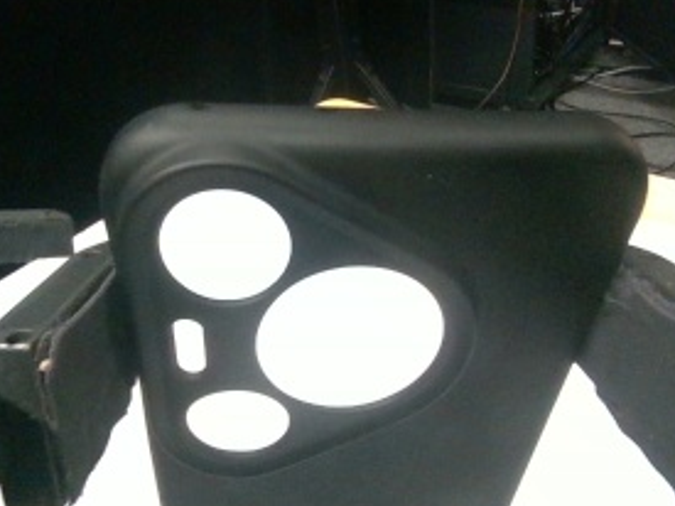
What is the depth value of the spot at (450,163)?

Roughly 0.070 metres.

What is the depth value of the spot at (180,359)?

Roughly 0.080 metres.

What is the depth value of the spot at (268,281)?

Roughly 0.075 metres.

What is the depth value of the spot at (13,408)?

Roughly 0.065 metres.

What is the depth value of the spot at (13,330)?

Roughly 0.066 metres.

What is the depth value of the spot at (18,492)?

Roughly 0.070 metres.

